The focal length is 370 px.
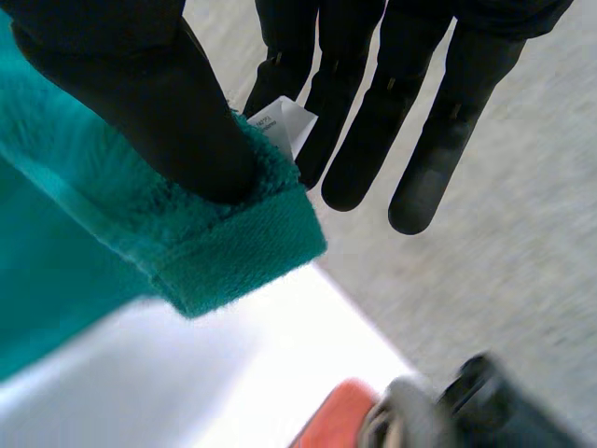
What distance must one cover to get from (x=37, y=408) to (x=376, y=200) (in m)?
0.499

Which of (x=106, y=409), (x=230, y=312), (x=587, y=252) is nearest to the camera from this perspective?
(x=106, y=409)

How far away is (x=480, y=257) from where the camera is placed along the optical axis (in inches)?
22.31

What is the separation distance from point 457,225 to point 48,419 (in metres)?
0.543

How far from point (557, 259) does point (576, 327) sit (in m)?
0.108

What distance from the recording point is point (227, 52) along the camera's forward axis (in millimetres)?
633

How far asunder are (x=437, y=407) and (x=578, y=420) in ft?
1.423

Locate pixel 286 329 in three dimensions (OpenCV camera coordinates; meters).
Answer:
(-0.010, 0.133, 0.450)

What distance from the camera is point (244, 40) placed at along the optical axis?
619 mm

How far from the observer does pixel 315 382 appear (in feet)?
1.365

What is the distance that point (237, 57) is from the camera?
629 mm

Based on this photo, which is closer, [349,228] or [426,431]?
[426,431]

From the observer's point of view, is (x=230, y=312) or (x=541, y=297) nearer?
(x=230, y=312)

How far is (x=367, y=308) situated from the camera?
0.641m

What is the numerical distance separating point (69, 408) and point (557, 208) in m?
0.610

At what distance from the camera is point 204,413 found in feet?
0.961

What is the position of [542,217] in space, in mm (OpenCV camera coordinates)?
(359, -6, 529)

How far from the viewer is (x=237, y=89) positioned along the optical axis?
25.22 inches

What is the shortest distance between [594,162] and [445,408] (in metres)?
0.415

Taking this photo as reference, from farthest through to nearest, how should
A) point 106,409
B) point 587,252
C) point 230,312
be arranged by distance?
point 587,252, point 230,312, point 106,409

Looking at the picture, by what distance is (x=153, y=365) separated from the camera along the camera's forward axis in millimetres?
294

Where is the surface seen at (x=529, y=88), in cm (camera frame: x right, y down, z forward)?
(32.4, -18.4, 50.4)
